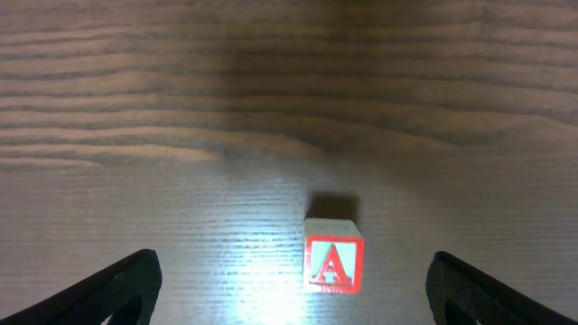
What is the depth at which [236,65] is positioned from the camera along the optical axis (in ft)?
0.549

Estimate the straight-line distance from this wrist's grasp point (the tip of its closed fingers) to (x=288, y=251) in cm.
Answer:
8.4

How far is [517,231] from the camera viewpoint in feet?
0.570

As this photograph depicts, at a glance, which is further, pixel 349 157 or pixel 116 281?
pixel 349 157

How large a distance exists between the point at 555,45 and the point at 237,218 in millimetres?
207

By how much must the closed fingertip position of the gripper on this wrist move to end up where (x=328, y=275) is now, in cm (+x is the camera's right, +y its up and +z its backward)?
(2.0, -2.3, -5.2)

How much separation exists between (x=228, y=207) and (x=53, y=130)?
0.113 meters

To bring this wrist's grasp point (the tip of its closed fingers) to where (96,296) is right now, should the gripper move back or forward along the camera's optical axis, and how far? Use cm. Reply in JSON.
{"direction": "back", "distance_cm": 2.9}

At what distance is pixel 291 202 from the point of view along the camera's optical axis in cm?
17.4

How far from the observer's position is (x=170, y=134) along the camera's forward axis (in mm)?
172

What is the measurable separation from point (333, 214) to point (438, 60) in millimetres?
107

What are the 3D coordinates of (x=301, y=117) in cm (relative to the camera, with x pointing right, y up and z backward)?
(0.6, 2.6, -17.0)

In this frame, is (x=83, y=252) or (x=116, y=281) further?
(x=83, y=252)

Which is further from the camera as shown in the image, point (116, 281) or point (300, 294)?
point (300, 294)

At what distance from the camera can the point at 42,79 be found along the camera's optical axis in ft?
0.558

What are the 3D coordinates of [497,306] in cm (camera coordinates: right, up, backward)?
(4.6, -3.2, -6.4)

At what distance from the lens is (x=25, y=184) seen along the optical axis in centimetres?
17.6

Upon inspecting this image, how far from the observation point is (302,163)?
0.565 ft

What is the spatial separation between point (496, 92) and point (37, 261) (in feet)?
0.964

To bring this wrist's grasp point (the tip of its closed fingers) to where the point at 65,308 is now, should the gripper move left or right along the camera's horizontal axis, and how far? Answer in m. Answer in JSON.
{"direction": "left", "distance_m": 0.045}

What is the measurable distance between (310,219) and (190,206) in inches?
2.84

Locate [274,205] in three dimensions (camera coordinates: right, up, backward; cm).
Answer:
(-1.0, -2.5, -17.5)

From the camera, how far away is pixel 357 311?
0.591ft

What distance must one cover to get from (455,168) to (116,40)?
211 mm

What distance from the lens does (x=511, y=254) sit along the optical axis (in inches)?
6.89
